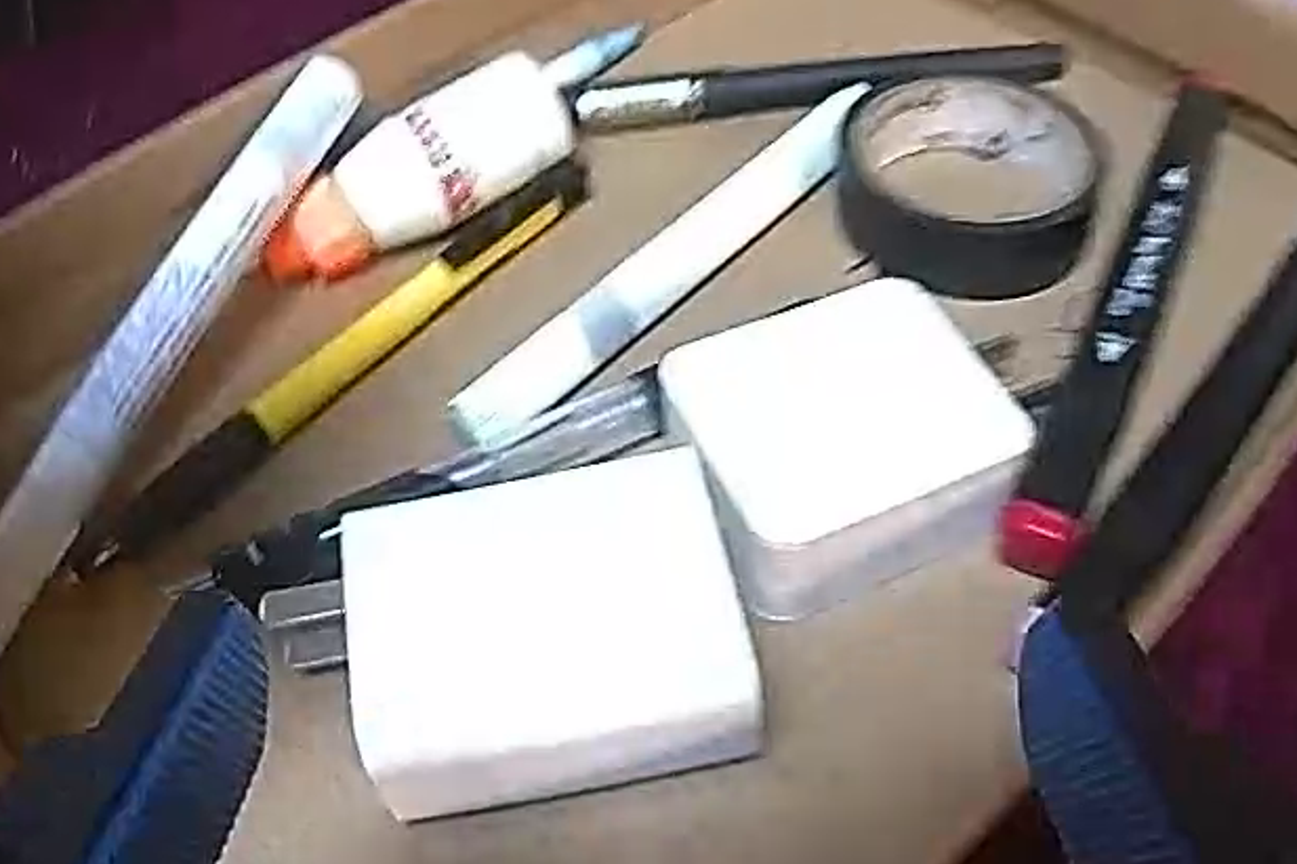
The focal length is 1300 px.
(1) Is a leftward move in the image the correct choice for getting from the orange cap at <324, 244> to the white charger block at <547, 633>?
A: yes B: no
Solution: B
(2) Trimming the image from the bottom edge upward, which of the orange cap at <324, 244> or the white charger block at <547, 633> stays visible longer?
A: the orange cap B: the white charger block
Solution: A
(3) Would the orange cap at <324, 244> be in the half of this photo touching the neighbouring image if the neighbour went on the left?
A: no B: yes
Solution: B
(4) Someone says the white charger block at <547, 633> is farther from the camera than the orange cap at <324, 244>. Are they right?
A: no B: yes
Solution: A
